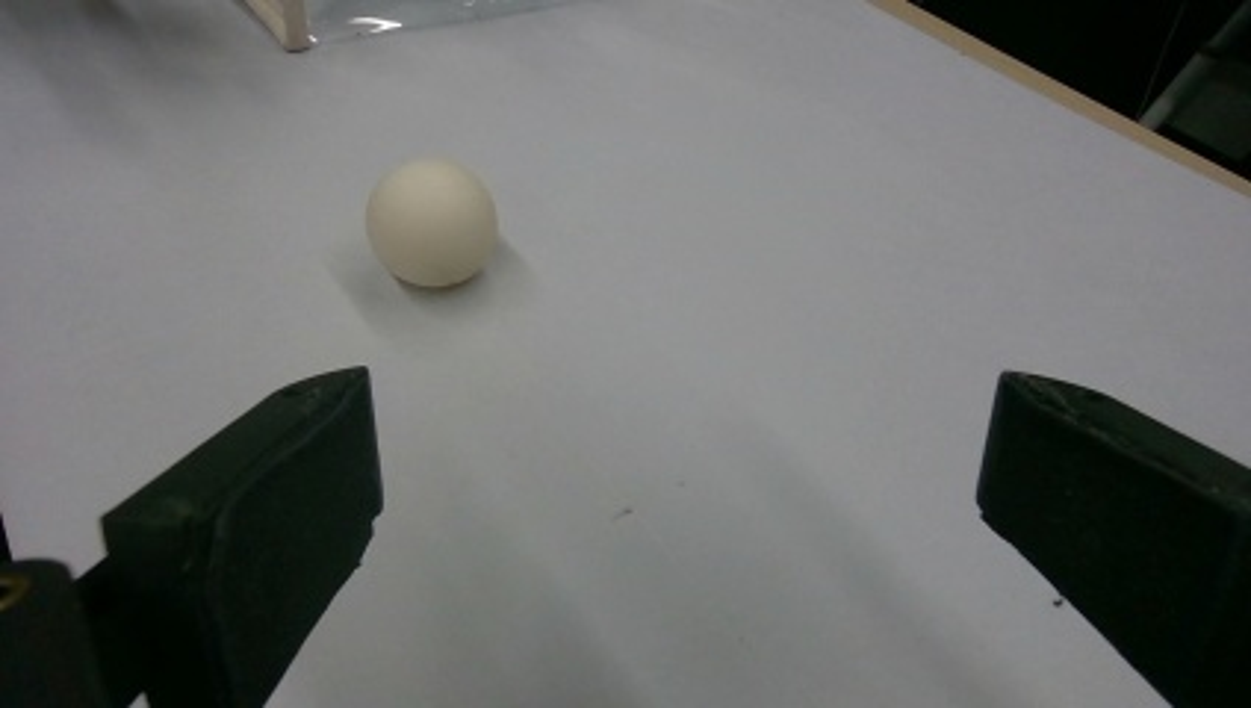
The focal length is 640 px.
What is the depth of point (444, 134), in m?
0.265
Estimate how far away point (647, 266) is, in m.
0.231
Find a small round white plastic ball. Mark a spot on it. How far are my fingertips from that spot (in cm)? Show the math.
Where the fingertips would meet: at (675, 390), depth ≈ 11.2 cm
Small round white plastic ball: at (432, 225), depth ≈ 18.6 cm
Forward = object depth − fingertip depth = 18.6 − 11.2 = 7.4 cm
Right of the fingertips ≈ -6.4 cm
Down from the fingertips ≈ -4.3 cm
Total distance = √(forward² + right² + down²) = √(7.4² + (-6.4)² + (-4.3)²) = 10.7 cm
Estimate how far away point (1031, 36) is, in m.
1.423
